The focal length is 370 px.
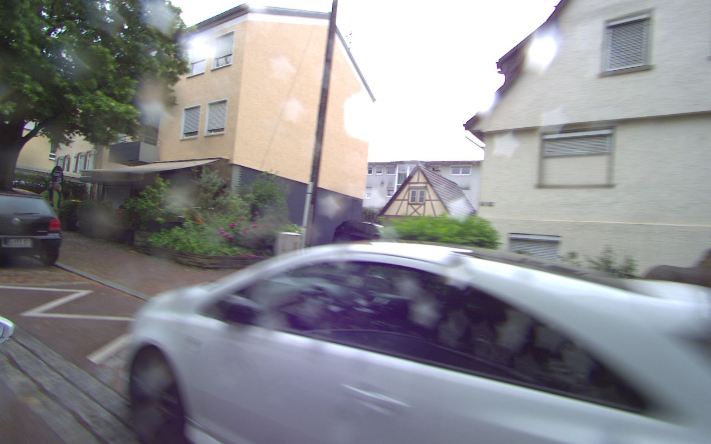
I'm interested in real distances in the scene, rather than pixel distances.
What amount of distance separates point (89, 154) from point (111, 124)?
48.1 ft

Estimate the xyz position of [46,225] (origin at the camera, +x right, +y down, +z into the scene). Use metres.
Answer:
(-6.04, -0.11, 7.10)

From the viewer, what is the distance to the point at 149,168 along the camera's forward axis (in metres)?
15.4

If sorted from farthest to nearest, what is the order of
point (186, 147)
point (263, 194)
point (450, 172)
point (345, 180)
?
point (450, 172)
point (345, 180)
point (186, 147)
point (263, 194)

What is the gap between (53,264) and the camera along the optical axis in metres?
7.35

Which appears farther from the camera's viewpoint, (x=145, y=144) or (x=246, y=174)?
(x=145, y=144)

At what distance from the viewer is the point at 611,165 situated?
8.93 metres

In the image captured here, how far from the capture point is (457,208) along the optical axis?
82.7ft

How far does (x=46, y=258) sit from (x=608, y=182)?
12.7m

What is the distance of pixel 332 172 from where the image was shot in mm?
19854

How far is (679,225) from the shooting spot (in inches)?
315

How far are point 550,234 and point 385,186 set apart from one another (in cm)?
3236

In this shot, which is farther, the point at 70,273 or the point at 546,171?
the point at 546,171

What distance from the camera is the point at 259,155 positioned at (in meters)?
15.6

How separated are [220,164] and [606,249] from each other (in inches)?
535

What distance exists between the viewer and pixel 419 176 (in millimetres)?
24866

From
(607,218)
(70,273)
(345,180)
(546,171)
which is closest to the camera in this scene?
(70,273)

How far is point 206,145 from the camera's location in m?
15.7

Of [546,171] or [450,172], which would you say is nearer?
[546,171]

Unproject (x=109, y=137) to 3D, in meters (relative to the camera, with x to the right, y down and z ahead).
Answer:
(-6.56, -2.42, 9.66)

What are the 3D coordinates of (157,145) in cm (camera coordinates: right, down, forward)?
(-977, -406, 1791)

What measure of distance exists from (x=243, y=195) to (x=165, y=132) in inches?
260

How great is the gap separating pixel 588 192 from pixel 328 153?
1297 cm
